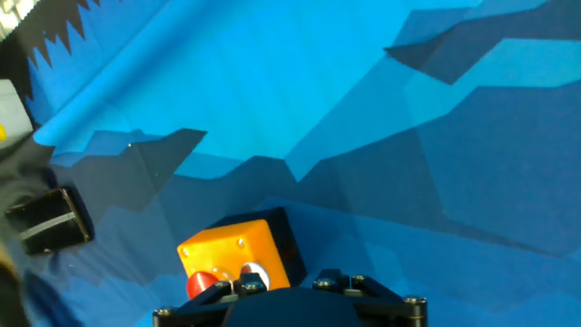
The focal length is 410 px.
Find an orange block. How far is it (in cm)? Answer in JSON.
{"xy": [238, 256], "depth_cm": 32.9}
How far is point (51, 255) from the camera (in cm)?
58.3
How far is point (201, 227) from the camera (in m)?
0.434
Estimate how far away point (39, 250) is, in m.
0.578
